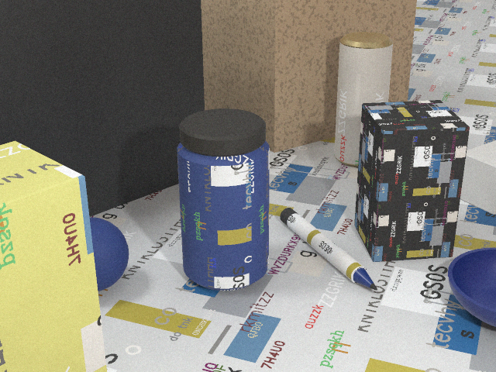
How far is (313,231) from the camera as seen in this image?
612 millimetres

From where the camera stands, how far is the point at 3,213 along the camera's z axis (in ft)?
1.035

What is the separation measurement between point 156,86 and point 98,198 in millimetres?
117

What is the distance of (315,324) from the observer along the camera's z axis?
1.700ft

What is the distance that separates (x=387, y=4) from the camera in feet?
2.682

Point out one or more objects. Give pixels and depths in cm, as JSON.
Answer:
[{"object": "box", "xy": [409, 179], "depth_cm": 56.4}, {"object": "jar", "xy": [224, 198], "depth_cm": 51.7}]

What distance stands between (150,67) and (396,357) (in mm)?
343

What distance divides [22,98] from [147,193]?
0.169 meters

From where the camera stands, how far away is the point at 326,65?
80.0 centimetres

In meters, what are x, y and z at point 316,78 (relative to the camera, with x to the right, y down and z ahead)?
(0.076, -0.119, 0.799)

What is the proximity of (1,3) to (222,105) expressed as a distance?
1.201 ft

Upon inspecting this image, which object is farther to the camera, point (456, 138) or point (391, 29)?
point (391, 29)

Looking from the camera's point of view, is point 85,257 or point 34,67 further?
point 34,67

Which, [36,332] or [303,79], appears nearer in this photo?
[36,332]

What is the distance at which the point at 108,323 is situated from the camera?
20.50 inches

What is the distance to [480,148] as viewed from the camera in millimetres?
688

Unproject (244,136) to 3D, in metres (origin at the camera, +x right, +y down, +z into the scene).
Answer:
(-0.002, -0.035, 0.505)

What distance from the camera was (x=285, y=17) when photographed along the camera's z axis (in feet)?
2.450
